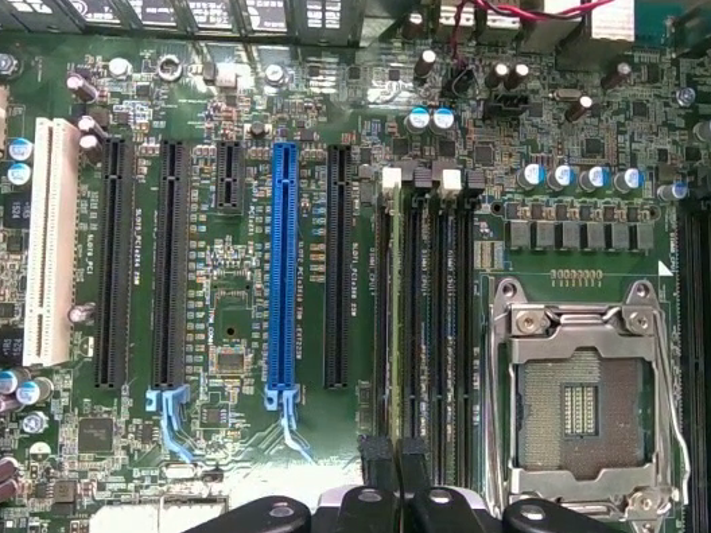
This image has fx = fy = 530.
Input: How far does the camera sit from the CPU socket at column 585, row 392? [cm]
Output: Roughly 20.6 centimetres.
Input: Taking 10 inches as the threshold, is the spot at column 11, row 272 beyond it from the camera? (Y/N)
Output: N.
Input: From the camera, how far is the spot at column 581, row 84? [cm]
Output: It's roughly 21.5 centimetres from the lens.
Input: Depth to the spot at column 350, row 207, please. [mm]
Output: 203 millimetres or so.
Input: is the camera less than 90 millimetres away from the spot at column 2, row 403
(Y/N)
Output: N.
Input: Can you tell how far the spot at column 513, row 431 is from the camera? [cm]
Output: Somewhere near 20.1 centimetres.
